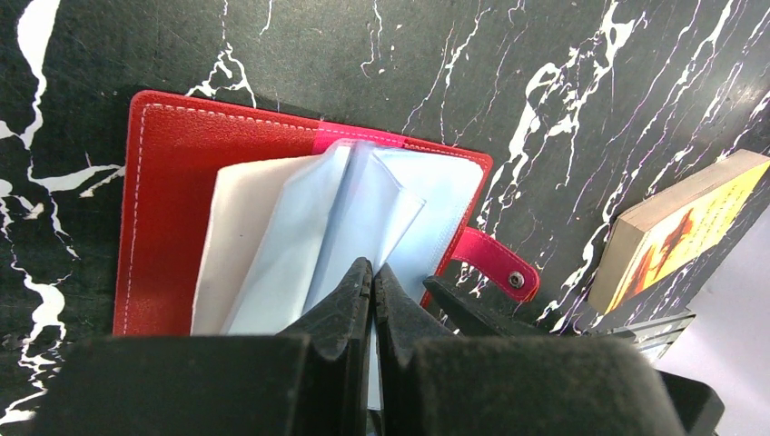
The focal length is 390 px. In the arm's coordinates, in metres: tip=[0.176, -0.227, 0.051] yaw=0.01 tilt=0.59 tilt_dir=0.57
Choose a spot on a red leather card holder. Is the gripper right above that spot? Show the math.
Red leather card holder: at (172, 163)
Where the gripper would land: (357, 251)
Gap right in the image ≈ -0.056 m
Gap up in the image ≈ 0.043 m
Image right, in the arm's axes = (cos(yaw), sin(yaw)) = (cos(0.01), sin(0.01)) = (1.000, 0.010)
Image up, in the arm's axes = (-sin(yaw), cos(yaw)) = (-0.010, 1.000)
Move = gap right · image right + gap up · image up = -0.056 · (1.000, 0.010) + 0.043 · (-0.010, 1.000) = (-0.056, 0.042) m
Goal = tip + move = (0.176, -0.227) + (-0.056, 0.042) = (0.120, -0.185) m
Length of the move = √((-0.056)² + 0.042²) = 0.070 m
Lined up (within 0.02 m)? 0.070 ≥ 0.02, so no
